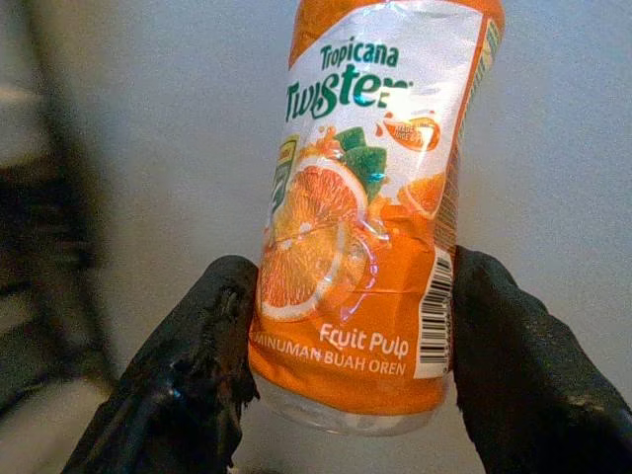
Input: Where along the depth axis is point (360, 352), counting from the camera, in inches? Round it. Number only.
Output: 3
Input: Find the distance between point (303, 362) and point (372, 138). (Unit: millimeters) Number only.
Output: 45
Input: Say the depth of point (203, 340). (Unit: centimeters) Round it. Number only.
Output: 7
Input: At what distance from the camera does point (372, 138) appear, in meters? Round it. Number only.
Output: 0.08
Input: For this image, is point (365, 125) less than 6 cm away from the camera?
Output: No
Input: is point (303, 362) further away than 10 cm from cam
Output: No
